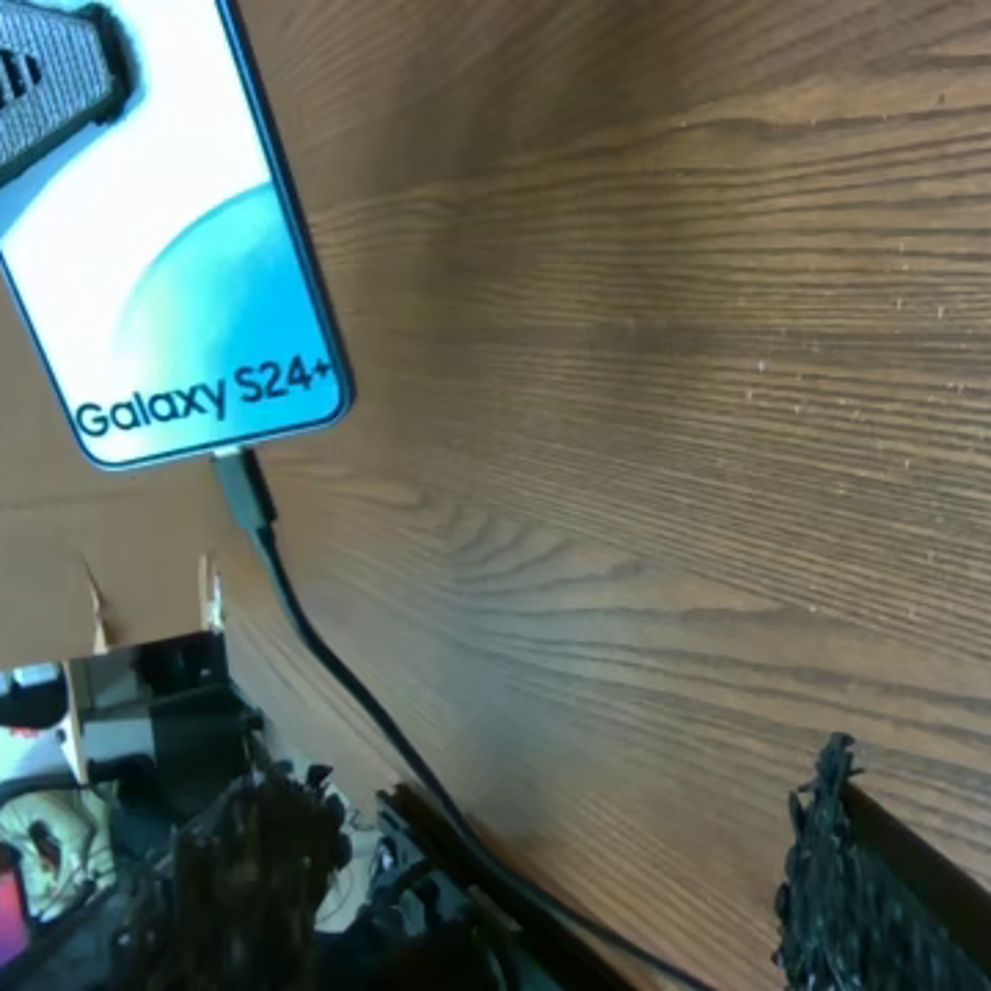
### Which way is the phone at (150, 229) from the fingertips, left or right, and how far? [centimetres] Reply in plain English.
Just about 9.7 centimeters to the left.

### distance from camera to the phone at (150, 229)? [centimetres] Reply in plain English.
It's about 20.3 centimeters away.

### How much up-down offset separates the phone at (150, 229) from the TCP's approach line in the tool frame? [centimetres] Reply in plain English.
About 4.1 centimeters up.

